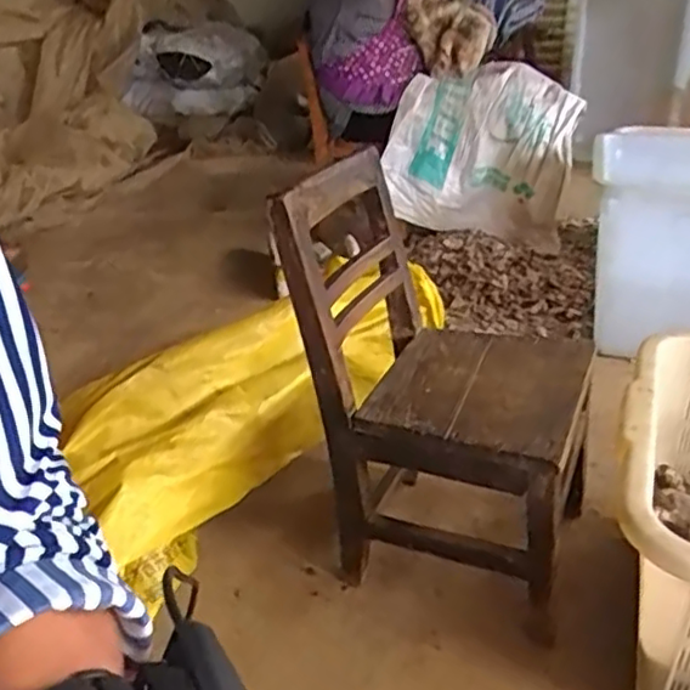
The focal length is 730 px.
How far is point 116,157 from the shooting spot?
2.503 meters

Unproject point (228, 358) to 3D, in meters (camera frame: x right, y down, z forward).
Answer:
(-0.173, 0.021, 1.080)

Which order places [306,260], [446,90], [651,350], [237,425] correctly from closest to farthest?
1. [306,260]
2. [651,350]
3. [237,425]
4. [446,90]

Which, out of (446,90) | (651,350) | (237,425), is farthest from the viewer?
(446,90)

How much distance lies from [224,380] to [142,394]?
0.120 meters

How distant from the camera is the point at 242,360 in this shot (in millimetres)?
1091

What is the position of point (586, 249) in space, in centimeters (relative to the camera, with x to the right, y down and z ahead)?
(62.3, -24.6, 187.3)

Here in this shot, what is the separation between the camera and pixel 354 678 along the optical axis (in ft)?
2.652

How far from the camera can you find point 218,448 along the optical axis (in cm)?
94.4

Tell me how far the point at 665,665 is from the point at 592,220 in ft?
4.897

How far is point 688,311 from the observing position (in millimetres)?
1429

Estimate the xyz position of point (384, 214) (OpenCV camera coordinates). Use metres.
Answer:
(0.052, -0.172, 0.958)

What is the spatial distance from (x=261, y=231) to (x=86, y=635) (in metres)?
1.851

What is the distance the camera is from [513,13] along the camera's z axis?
260.0 centimetres

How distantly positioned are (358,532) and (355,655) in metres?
0.140

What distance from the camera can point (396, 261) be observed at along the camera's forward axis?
96.2cm

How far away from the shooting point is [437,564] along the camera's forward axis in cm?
96.3

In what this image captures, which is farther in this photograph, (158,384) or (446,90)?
(446,90)

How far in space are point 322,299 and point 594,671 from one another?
518mm

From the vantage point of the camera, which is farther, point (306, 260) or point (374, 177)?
point (374, 177)

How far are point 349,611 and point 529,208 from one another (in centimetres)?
116.2

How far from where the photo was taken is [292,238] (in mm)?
763

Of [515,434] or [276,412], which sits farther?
[276,412]
